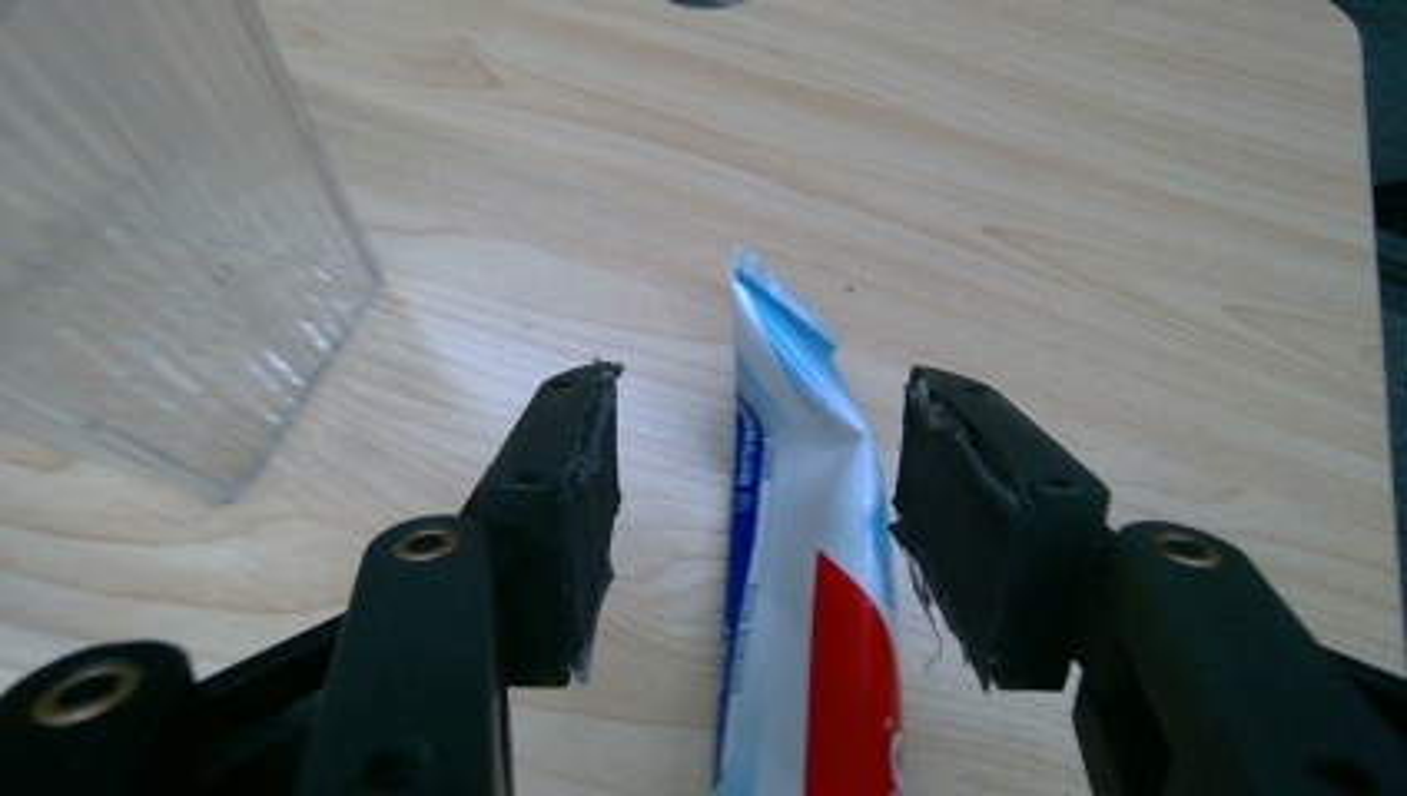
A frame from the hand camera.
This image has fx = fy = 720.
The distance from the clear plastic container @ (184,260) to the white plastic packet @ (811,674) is 145 mm.
